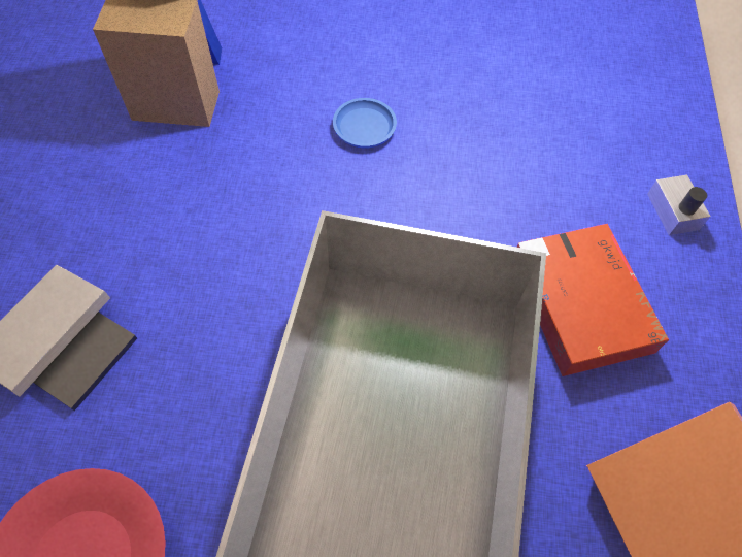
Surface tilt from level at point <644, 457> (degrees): 38 degrees
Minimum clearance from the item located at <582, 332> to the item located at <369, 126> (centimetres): 21.4 centimetres
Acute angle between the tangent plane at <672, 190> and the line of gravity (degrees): 90 degrees
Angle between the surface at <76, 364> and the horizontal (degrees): 0 degrees
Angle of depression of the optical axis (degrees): 61 degrees
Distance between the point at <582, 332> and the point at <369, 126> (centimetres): 36.7 centimetres
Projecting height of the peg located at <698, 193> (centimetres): 2.7 centimetres
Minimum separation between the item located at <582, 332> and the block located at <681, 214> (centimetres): 8.4 centimetres
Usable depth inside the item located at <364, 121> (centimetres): 0.9 centimetres
